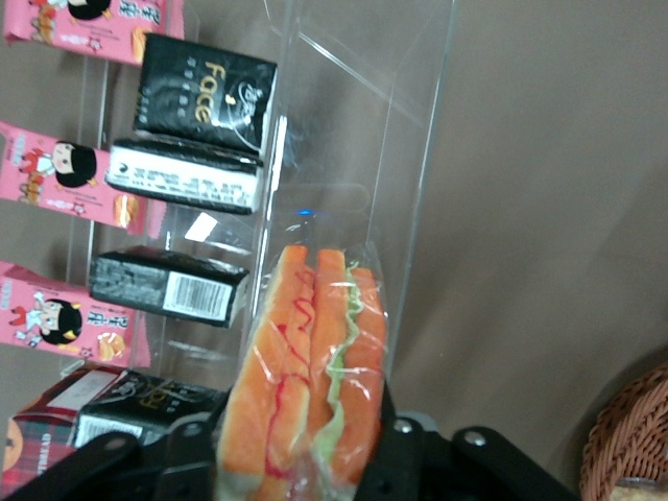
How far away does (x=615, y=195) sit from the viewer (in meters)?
0.35

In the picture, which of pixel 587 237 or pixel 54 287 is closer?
pixel 54 287

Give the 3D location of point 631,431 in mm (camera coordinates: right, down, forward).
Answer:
(229, 141, 311)

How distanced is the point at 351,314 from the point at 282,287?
0.03m

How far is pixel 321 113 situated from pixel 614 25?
0.25m

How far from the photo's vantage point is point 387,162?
1.118ft

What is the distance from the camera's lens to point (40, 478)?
88 millimetres

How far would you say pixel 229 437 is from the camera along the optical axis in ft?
0.35

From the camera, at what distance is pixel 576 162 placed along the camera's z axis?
0.34 meters

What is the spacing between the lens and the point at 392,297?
355 mm

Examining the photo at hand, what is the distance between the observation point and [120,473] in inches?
3.80

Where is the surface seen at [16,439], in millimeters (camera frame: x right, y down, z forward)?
(-196, 115, 242)

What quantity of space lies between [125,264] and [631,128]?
402 mm

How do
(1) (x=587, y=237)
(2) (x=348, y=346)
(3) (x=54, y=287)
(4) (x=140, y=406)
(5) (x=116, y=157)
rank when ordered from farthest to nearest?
1. (1) (x=587, y=237)
2. (3) (x=54, y=287)
3. (4) (x=140, y=406)
4. (5) (x=116, y=157)
5. (2) (x=348, y=346)

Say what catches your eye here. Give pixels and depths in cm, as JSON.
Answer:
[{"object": "sandwich", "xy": [313, 356], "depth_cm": 12.8}]

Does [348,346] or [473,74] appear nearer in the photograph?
[348,346]

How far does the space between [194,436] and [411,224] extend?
0.897 ft

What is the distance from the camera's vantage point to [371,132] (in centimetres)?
33.7
